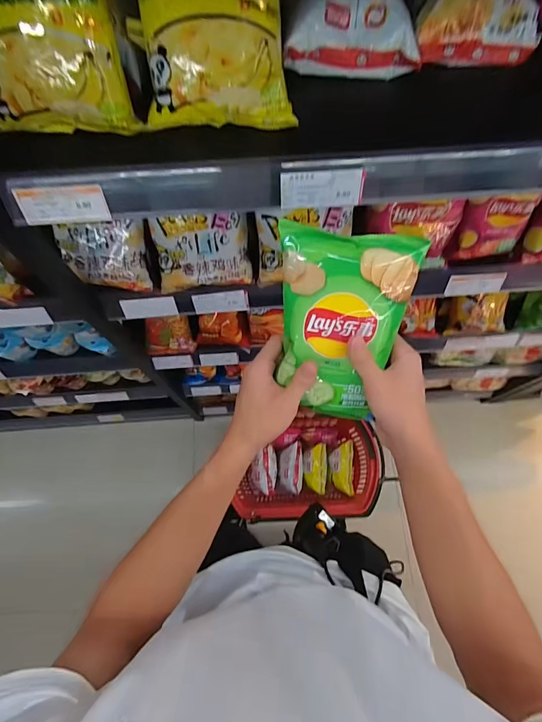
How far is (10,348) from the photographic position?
79.9 cm

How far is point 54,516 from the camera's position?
1735mm

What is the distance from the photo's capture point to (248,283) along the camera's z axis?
611mm

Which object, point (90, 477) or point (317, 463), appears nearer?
point (317, 463)

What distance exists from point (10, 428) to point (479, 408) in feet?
6.109

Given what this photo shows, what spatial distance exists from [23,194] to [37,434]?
55.51 inches

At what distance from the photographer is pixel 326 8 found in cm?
40.0

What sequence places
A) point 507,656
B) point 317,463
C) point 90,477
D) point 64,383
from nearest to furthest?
point 507,656
point 64,383
point 317,463
point 90,477

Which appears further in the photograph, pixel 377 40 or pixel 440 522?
pixel 377 40

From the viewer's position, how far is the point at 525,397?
4.162 ft

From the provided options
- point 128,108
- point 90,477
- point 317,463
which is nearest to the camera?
point 128,108

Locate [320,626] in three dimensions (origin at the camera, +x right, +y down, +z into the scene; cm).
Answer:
(4.3, 22.7, 31.2)

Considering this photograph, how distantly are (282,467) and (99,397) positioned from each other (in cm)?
63.3

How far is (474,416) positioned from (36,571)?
6.803 ft

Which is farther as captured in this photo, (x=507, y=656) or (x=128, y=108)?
(x=128, y=108)

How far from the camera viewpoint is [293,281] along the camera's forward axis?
339mm

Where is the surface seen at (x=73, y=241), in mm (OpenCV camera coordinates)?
(-306, -185, 566)

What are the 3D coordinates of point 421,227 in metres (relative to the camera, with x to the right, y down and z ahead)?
(0.219, -0.195, 0.532)

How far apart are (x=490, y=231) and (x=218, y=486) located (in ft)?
1.771

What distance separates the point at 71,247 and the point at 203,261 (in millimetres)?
208

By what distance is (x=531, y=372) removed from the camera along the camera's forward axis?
46.33 inches

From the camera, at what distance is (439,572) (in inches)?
14.31

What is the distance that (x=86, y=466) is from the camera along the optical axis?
62.35 inches
